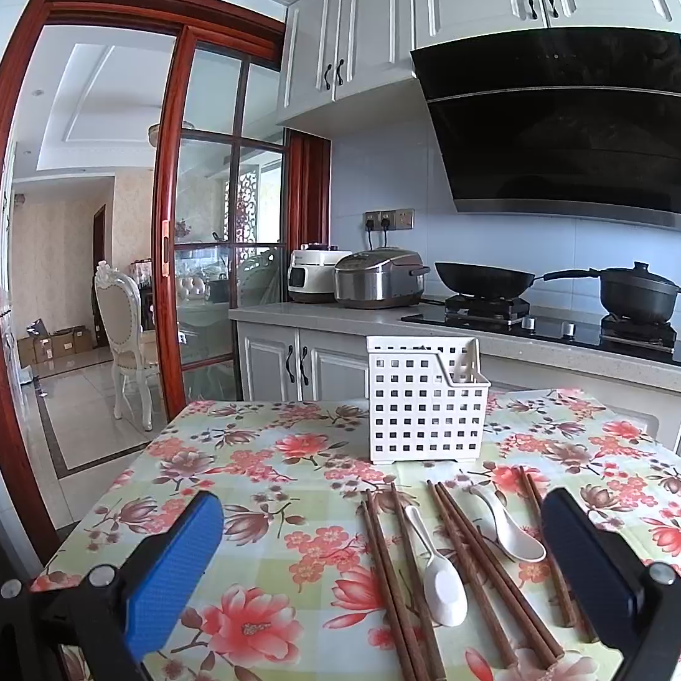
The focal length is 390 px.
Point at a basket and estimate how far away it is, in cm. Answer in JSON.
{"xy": [427, 382], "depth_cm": 44.8}
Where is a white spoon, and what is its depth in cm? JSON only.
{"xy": [516, 542], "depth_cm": 32.6}
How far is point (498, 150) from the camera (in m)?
1.046
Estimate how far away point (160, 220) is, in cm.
119.5
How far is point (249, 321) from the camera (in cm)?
138.6
